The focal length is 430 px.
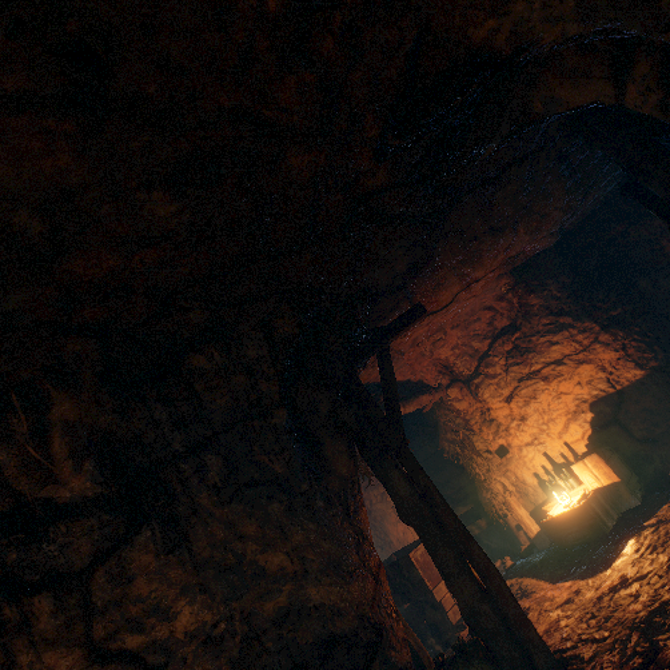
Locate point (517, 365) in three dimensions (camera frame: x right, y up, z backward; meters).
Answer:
(3.88, -0.65, -8.75)

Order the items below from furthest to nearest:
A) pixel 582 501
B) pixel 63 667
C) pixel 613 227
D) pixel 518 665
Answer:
pixel 613 227 > pixel 582 501 > pixel 518 665 > pixel 63 667

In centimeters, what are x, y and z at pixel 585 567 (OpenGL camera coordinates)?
(393, -366, -625)

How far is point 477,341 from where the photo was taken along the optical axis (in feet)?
29.8

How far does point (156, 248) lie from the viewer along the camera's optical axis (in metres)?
2.99

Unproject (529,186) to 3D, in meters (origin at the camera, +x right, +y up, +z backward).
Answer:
(2.46, 1.86, -5.30)

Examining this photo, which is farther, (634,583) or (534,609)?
(534,609)

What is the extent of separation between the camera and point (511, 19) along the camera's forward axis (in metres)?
2.49

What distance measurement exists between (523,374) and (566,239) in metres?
2.80

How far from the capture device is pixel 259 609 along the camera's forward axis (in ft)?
12.2

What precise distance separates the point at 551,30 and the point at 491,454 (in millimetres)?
8284

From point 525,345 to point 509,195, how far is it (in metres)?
4.25

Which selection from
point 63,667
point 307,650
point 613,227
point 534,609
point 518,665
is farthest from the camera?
point 613,227

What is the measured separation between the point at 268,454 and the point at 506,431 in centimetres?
630

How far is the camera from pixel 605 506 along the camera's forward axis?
22.8ft

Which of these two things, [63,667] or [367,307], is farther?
[367,307]

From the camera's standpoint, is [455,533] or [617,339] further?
[617,339]

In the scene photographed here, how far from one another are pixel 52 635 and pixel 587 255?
29.8 feet

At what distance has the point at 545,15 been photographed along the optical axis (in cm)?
241

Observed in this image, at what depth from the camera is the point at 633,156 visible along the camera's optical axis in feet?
13.9

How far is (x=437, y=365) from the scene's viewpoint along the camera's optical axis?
30.9 ft

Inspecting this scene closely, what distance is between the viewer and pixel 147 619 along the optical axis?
3.27 metres

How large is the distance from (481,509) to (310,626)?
721cm
